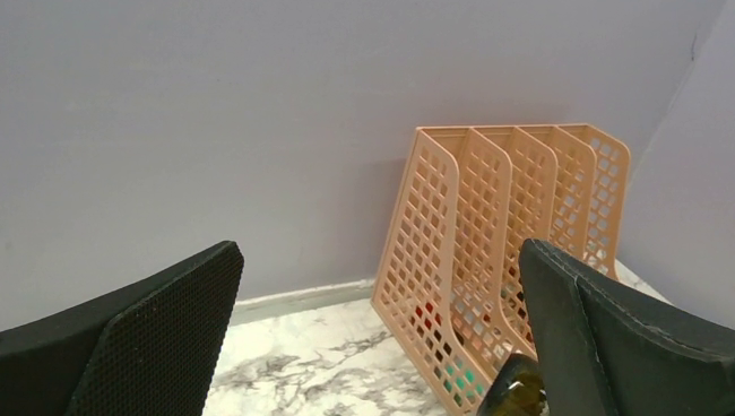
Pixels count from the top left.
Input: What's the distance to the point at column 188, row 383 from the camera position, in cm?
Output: Its depth is about 11.6 cm.
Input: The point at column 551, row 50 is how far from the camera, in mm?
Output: 640 mm from the camera.
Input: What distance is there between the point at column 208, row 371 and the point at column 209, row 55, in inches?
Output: They're about 15.5 in apart.
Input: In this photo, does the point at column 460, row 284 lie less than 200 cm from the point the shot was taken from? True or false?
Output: True.
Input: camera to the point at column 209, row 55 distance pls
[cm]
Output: Around 46.1 cm.
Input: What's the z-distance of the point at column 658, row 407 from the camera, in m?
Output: The camera is 0.071 m from the point at column 658, row 407.
